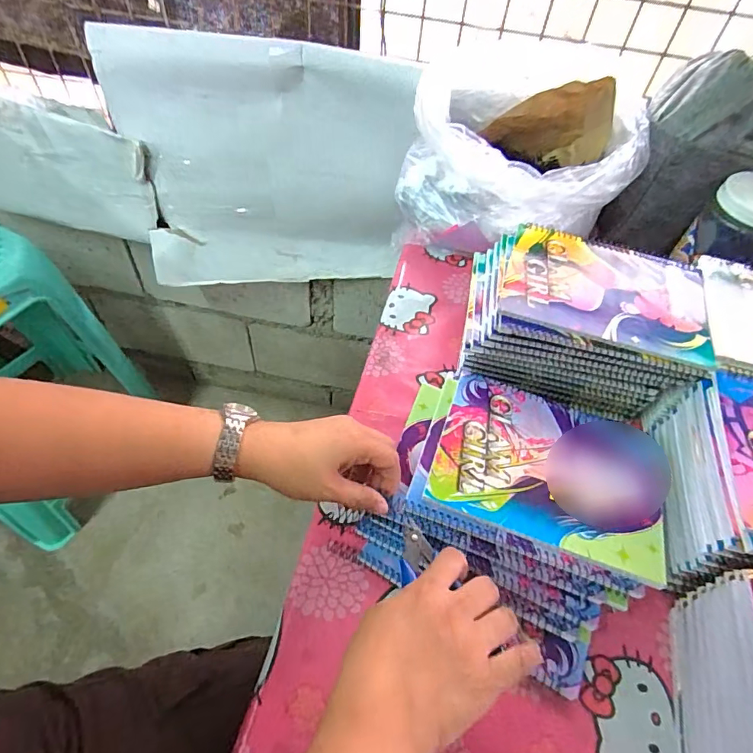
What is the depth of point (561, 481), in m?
0.416
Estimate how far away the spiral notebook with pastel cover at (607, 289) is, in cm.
47.8
